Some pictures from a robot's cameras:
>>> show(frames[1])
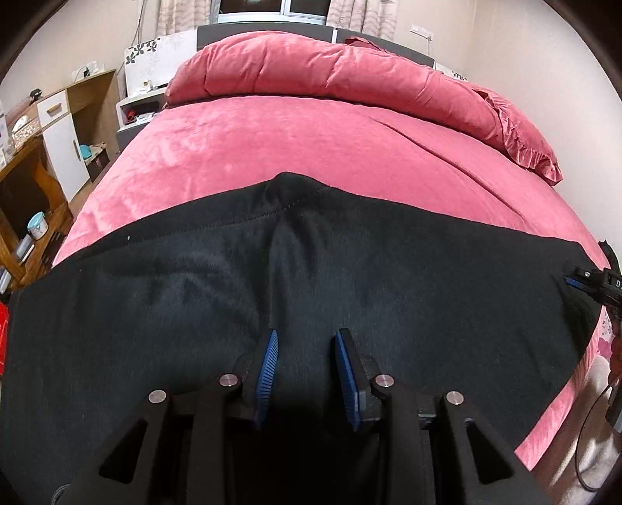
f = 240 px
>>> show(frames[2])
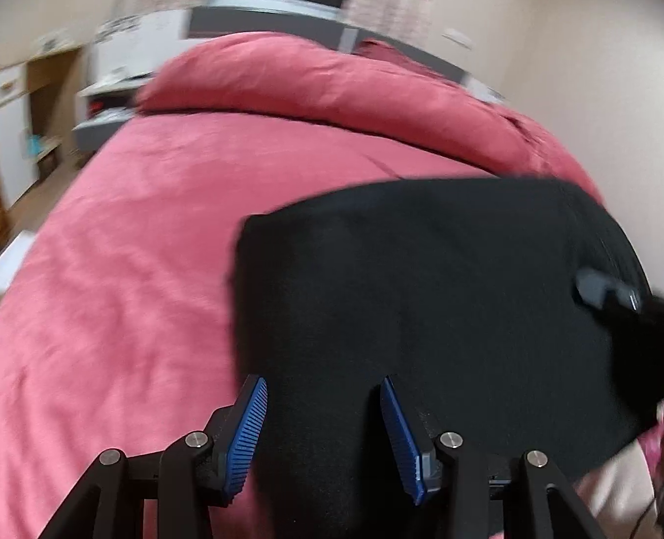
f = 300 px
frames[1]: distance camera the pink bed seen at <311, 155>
25.9 centimeters.
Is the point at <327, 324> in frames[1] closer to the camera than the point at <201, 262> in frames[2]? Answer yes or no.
Yes.
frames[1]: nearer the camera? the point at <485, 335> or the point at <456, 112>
The point at <485, 335>.
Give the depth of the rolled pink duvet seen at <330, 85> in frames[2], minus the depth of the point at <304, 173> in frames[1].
36.7 centimeters.
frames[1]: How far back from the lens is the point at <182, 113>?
40.7 centimeters.
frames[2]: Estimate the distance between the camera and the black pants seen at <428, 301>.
15.4 centimeters.
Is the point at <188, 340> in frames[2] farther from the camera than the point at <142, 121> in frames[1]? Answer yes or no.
No.
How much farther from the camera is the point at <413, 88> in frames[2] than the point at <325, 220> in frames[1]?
50.2 centimeters.
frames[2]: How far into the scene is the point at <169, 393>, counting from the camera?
17.6 centimeters.
